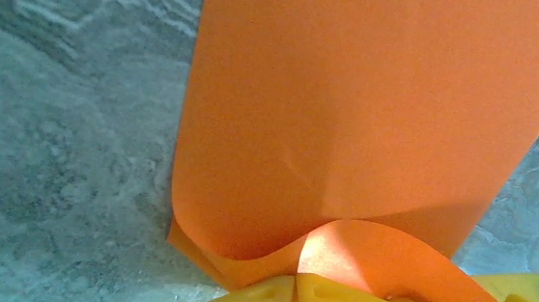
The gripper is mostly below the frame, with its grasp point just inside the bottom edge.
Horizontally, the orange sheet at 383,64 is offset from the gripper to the right.
